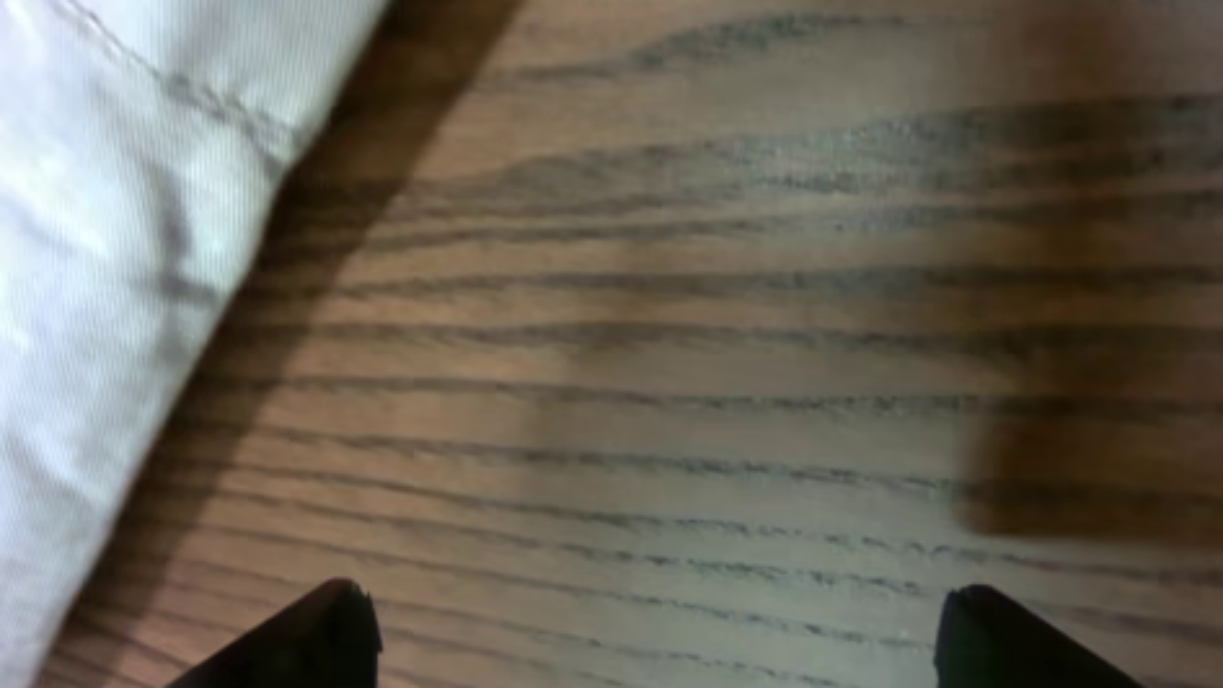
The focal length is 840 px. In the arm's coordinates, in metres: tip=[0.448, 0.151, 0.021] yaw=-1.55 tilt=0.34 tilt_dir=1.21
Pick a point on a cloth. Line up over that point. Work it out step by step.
Cloth: pixel (107, 14)
Spot straight below the gripper: (718, 500)
Offset right in the picture: about -0.082 m
Offset up in the picture: about 0.067 m
Picture right, in the arm's axes = (cos(yaw), sin(yaw)) = (cos(-1.55), sin(-1.55)) = (0.021, -1.000)
Picture up, in the arm's axes = (-sin(yaw), cos(yaw)) = (1.000, 0.021)
Move = offset right * picture right + offset up * picture up = -0.082 * (0.021, -1.000) + 0.067 * (1.000, 0.021) = (0.065, 0.083) m
Target = tip + move = (0.448, 0.151) + (0.065, 0.083) = (0.513, 0.234) m
Length of the move = sqrt(0.065^2 + 0.083^2) = 0.105 m
Lined up before the move (within 0.02 m)? 0.105 >= 0.02, so no
